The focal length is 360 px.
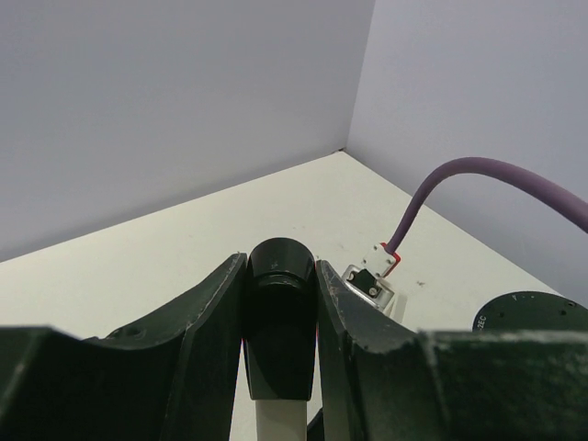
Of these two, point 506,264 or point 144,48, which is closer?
point 144,48

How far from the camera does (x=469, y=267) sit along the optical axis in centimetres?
60.8

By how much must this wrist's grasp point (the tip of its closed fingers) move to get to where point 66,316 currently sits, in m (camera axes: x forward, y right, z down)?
(0.326, -0.295, 0.105)

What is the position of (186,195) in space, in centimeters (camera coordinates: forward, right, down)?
(68.5, -19.9, -5.6)

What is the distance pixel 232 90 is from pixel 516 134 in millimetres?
480

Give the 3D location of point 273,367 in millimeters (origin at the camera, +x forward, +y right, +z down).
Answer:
(133, -7, 53)

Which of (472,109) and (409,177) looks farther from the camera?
(409,177)

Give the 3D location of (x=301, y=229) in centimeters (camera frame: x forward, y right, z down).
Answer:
(64.8, 1.7, 0.8)

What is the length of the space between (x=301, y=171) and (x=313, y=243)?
0.228 m

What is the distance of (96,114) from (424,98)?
0.574 metres

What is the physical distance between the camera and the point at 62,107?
47.4 centimetres

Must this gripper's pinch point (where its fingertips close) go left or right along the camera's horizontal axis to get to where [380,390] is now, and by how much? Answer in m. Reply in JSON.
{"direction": "right", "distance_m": 0.017}

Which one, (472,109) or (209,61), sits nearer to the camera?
(209,61)

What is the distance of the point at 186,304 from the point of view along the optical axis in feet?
0.307

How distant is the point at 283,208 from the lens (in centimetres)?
69.1

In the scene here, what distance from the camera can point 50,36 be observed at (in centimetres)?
42.4

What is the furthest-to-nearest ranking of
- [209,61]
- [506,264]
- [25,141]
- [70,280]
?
[506,264]
[209,61]
[70,280]
[25,141]

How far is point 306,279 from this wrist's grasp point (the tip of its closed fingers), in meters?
0.027

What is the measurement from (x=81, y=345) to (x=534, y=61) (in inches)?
26.81

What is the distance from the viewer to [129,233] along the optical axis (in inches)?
23.69

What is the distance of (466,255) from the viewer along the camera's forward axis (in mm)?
629

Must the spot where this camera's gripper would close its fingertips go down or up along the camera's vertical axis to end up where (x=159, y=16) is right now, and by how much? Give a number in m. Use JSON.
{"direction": "up", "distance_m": 0.299}

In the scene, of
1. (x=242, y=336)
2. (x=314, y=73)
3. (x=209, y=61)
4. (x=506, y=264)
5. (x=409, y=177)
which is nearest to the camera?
(x=242, y=336)

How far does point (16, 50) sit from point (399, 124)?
649mm

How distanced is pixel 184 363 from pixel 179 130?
585mm

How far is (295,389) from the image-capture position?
0.453 ft

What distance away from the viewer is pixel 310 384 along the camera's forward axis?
14.0 centimetres
